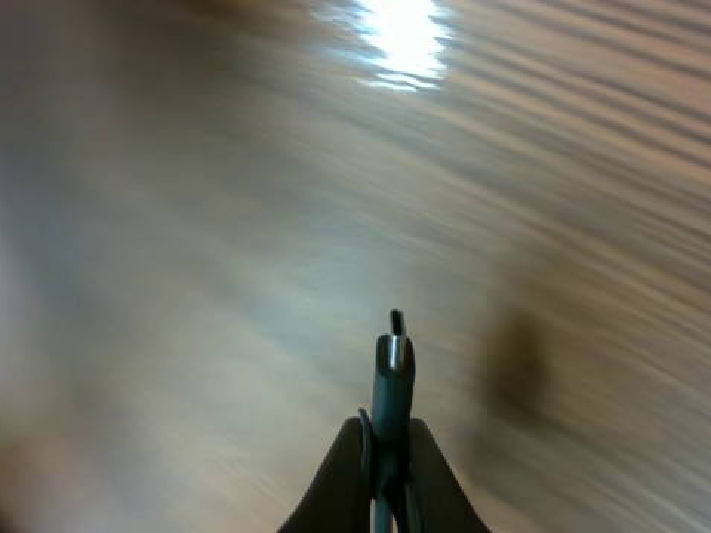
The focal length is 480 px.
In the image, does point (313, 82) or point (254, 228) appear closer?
point (313, 82)

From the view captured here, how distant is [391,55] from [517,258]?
0.05m

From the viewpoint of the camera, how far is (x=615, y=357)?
8.7cm

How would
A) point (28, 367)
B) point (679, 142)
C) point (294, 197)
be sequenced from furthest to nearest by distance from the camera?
point (28, 367) > point (294, 197) > point (679, 142)

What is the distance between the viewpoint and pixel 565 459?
98 millimetres

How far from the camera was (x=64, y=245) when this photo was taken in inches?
7.45

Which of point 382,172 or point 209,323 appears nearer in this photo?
point 382,172

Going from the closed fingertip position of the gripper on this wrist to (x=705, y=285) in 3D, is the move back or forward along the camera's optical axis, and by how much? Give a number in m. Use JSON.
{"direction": "back", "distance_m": 0.019}

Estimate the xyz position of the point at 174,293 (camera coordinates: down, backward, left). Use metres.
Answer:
(0.009, -0.158, 0.058)

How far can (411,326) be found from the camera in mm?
111

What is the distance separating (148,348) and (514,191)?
14.1 cm

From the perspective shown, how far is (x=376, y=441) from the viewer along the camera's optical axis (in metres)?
0.08

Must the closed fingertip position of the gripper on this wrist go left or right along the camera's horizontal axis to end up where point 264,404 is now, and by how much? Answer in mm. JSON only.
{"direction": "left", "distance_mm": 34}

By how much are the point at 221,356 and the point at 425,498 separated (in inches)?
4.13

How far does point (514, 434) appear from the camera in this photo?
10.3 centimetres

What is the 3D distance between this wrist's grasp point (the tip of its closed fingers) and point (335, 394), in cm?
3.7

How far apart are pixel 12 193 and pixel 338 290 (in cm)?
16.0

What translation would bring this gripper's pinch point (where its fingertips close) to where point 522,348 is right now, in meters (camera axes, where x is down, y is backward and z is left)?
(-0.018, -0.002, -0.028)

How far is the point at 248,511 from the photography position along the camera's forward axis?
0.17 m

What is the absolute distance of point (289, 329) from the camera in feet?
0.44

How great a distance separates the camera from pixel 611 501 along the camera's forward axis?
0.09 metres

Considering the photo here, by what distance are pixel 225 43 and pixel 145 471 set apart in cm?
17.1

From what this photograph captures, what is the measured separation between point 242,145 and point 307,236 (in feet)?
0.10

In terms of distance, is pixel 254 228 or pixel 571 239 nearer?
pixel 571 239

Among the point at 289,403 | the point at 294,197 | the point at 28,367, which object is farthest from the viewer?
the point at 28,367

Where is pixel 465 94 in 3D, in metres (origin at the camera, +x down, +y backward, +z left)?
(-0.033, -0.090, -0.021)

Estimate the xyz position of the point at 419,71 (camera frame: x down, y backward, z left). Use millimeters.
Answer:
(-39, -94, -13)
